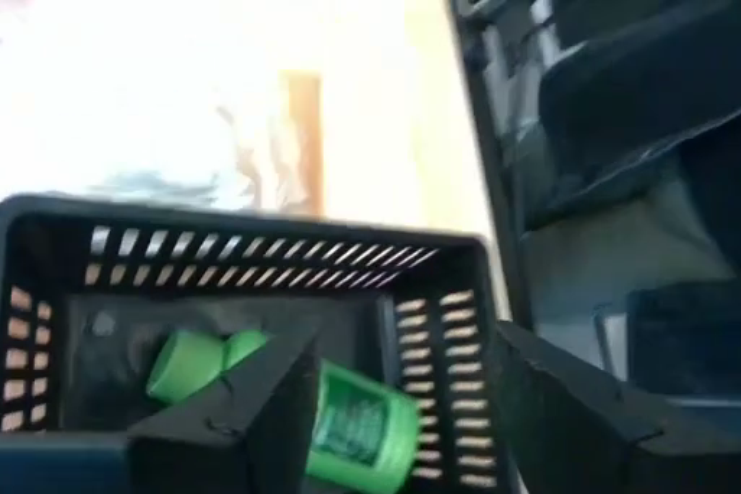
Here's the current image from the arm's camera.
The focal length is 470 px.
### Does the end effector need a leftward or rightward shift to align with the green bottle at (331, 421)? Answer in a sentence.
To reach the green bottle at (331, 421), the hand has to go left.

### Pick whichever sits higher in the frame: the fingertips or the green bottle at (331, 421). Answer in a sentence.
In the frame, the fingertips appear higher than the green bottle at (331, 421).

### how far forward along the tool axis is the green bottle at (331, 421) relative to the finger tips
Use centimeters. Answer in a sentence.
Looking down the gripper's axis, the fingertips are behind the green bottle at (331, 421) by 3.8 centimeters.

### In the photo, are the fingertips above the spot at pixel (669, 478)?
Yes.

